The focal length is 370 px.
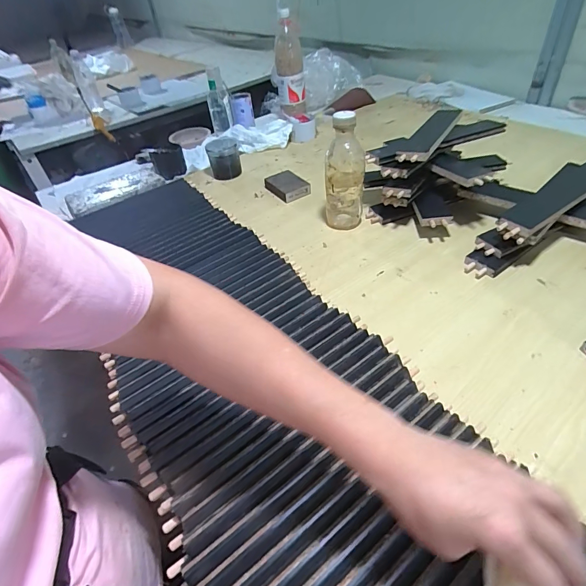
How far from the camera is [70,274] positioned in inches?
8.97

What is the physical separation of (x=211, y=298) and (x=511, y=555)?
0.266m

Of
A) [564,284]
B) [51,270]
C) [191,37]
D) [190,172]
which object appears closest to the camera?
[51,270]

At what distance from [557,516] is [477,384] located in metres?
0.225

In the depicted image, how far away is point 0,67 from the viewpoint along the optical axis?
2.042 meters

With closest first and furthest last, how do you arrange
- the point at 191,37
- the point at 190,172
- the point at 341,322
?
the point at 341,322
the point at 190,172
the point at 191,37

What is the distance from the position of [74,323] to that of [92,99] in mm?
1606

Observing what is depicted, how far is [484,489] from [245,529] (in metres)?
0.207

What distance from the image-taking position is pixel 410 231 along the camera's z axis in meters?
0.730

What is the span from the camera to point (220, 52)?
228.1cm

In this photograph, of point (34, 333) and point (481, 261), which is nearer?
point (34, 333)

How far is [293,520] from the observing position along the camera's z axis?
0.336 m

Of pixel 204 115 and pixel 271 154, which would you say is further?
pixel 204 115

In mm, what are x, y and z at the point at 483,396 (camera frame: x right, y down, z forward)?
(233, 126, 455)

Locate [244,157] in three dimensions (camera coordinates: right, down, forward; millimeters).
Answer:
(-141, -395, 1083)

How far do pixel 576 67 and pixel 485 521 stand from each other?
1.339 m

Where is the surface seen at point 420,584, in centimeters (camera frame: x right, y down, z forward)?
(10.1, 22.9, 29.3)

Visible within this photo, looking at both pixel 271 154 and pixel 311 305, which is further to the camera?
pixel 271 154

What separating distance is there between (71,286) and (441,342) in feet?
1.509

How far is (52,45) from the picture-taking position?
190.2cm

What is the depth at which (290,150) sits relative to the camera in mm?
1066

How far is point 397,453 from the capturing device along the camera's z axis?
26.0 centimetres

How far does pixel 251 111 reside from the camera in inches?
44.63
